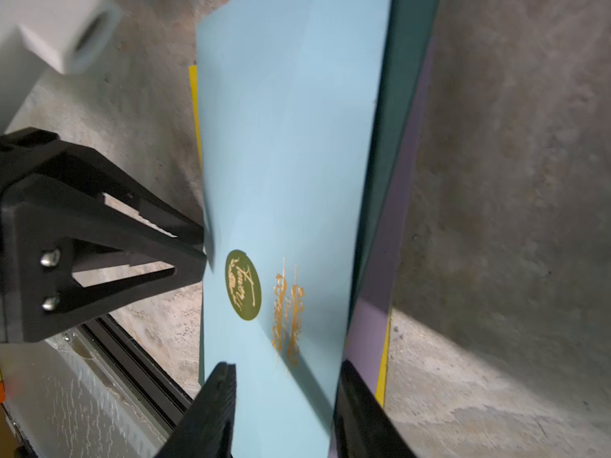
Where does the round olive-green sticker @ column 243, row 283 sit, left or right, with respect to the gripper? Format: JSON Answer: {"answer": "left"}
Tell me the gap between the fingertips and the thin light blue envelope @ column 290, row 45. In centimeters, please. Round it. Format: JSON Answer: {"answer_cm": 11}
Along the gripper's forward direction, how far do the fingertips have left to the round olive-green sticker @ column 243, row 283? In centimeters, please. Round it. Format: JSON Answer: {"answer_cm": 4}
